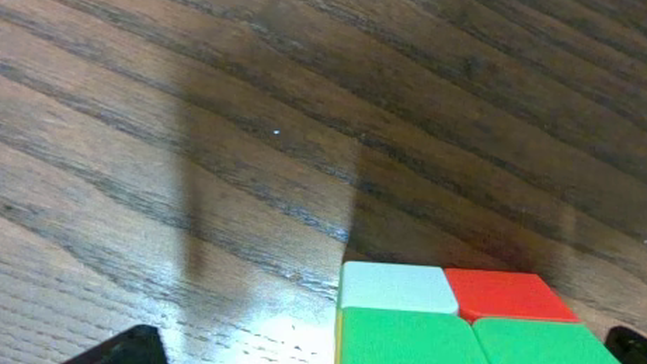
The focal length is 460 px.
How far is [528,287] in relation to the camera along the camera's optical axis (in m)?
0.100

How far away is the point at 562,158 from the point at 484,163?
0.061 ft

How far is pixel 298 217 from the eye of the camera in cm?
11.1

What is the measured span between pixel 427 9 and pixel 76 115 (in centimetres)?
8.3

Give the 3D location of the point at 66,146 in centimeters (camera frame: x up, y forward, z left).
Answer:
(0.8, 11.1, 5.8)

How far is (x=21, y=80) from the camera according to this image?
0.109 meters

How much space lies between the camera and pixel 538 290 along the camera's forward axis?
0.322 ft

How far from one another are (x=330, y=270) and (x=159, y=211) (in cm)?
4.3

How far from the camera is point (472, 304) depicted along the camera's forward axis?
9.0 cm

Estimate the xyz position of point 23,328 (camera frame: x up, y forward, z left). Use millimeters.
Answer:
(-37, 121, 75)

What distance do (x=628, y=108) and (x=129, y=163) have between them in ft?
0.385

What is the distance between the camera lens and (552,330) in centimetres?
8.0

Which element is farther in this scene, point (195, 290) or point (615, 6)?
point (195, 290)

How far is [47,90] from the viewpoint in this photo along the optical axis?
109 mm

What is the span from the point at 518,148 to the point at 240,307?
78 millimetres

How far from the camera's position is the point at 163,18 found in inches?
4.10

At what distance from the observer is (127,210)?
0.113 m

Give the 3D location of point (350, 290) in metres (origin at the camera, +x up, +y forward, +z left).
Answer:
(-0.023, 0.095, -0.006)
